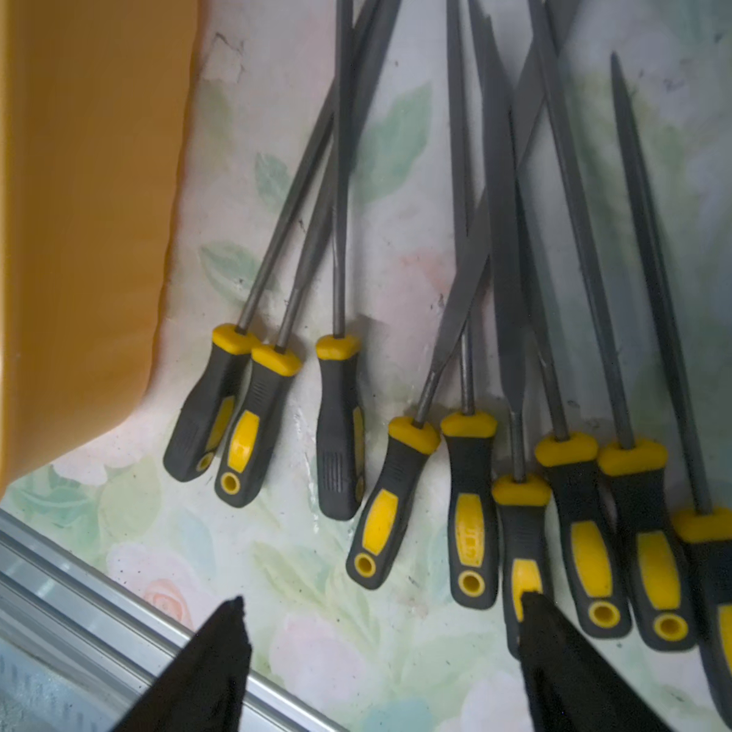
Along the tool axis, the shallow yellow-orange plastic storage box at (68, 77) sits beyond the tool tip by 5.1 centimeters.
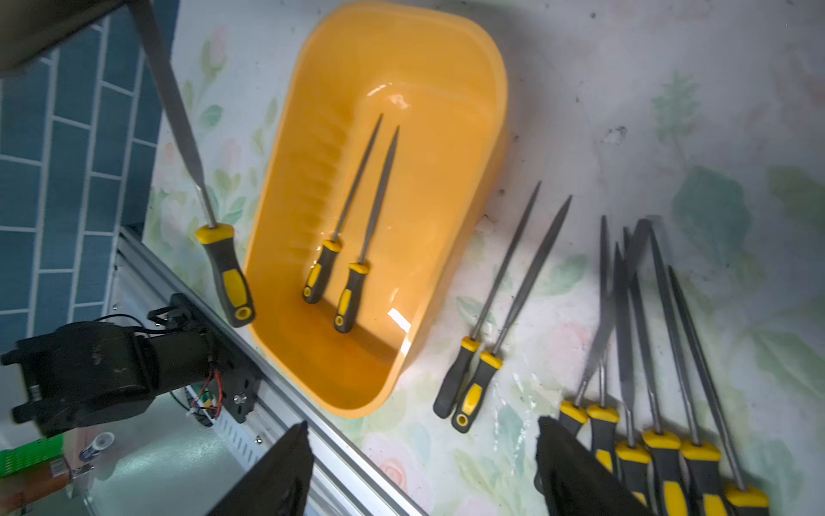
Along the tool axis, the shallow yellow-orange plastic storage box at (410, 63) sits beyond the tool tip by 21.4 centimeters.
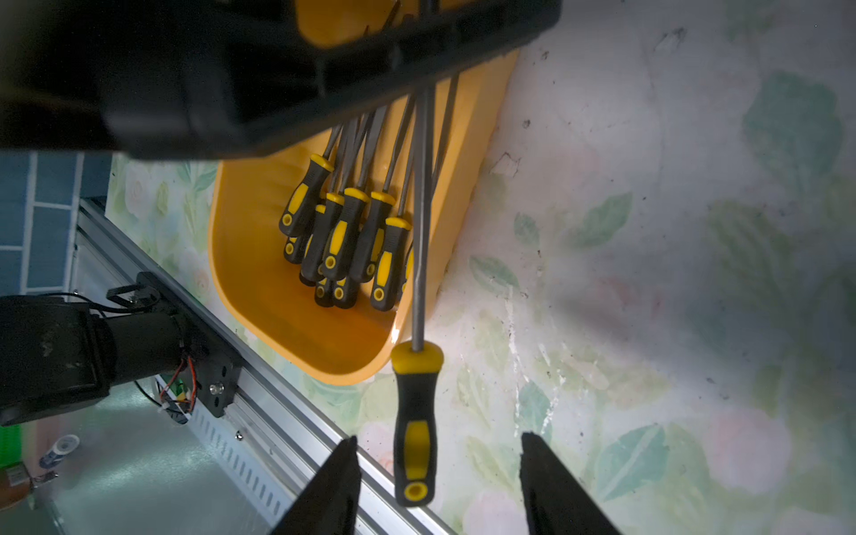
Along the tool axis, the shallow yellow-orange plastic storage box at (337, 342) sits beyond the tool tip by 9.9 centimeters.
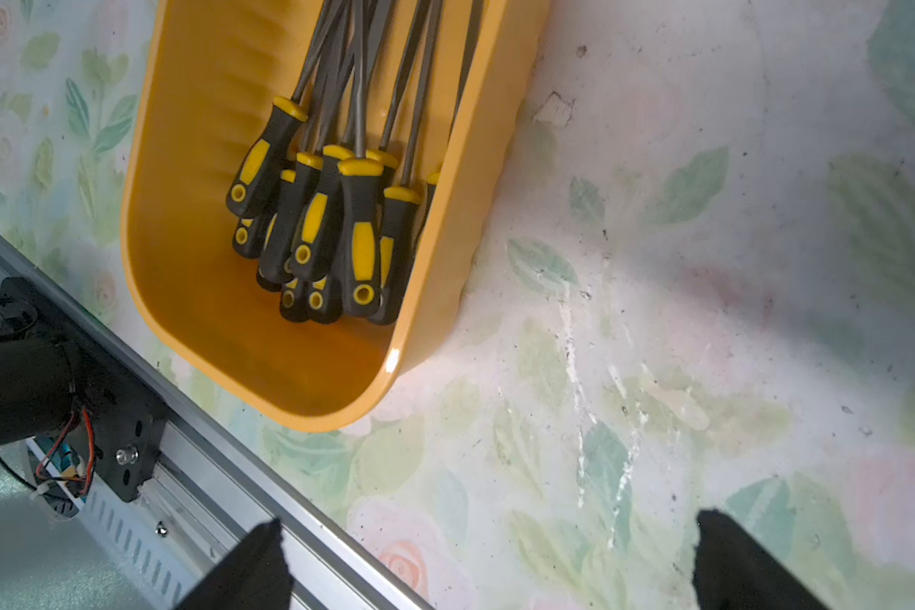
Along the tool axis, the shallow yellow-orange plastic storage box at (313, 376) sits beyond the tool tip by 11.4 centimeters.
